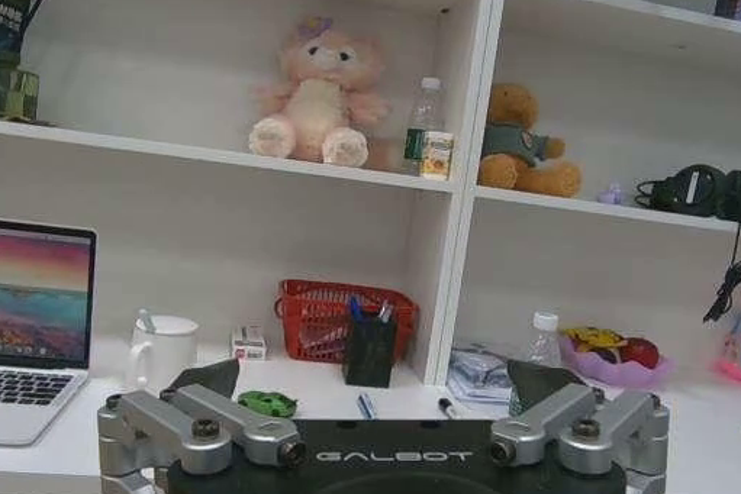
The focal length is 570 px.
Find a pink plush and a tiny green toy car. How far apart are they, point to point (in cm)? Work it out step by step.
Pink plush: at (332, 68), depth ≈ 99.7 cm
Tiny green toy car: at (271, 403), depth ≈ 75.5 cm
Gap in the image plane ≈ 52.4 cm
Depth gap = 99.7 - 75.5 = 24.2 cm
Distance = sqrt(gap in the image plane^2 + depth gap^2) = sqrt(52.4^2 + 24.2^2) = 57.7 cm
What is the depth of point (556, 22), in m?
1.053
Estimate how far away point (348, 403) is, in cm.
84.2
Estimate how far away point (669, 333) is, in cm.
129.2
